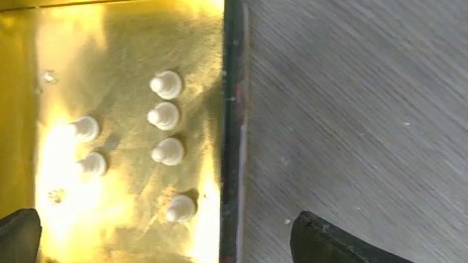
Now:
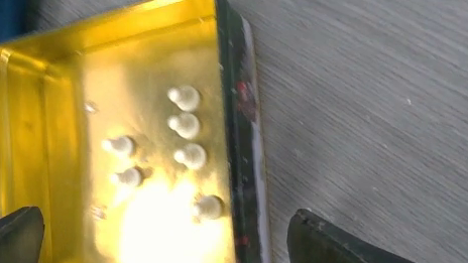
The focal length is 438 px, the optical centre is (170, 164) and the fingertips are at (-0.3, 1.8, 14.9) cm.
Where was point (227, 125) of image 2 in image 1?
[223, 133]
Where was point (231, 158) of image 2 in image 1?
[222, 166]
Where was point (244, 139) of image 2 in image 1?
[235, 146]
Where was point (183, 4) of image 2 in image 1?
out of view
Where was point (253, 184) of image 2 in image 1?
[237, 191]
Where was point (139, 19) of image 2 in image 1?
out of view
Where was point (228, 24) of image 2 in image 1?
[236, 21]
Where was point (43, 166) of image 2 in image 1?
out of view
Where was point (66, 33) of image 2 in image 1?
out of view
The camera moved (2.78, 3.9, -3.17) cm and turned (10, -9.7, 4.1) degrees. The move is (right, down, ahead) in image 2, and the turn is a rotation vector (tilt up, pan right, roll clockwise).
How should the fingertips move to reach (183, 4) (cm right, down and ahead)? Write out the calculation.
Match in image 1: out of view, so can't triangulate
Depth: about 24.5 cm
Right of the camera = (x - centre x) * depth / focal length = (183 - 170) * 24.5 / 438 = 0.7 cm
Down from the camera = (y - centre y) * depth / focal length = (4 - 164) * 24.5 / 438 = -8.9 cm
Offset = (right, down, depth) - fingertips = (0.7, -8.9, 24.5) - (-0.3, 1.8, 14.9) = (1.0, -10.7, 9.6) cm
Is that point where the fingertips would close? no
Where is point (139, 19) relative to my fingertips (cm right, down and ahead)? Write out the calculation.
Match in image 1: out of view, so can't triangulate
Depth: about 26.6 cm
Right of the camera = (x - centre x) * depth / focal length = (139 - 170) * 26.6 / 438 = -1.9 cm
Down from the camera = (y - centre y) * depth / focal length = (19 - 164) * 26.6 / 438 = -8.8 cm
Offset = (right, down, depth) - fingertips = (-1.9, -8.8, 26.6) - (-0.3, 1.8, 14.9) = (-1.6, -10.6, 11.7) cm
Is that point where the fingertips would close? no
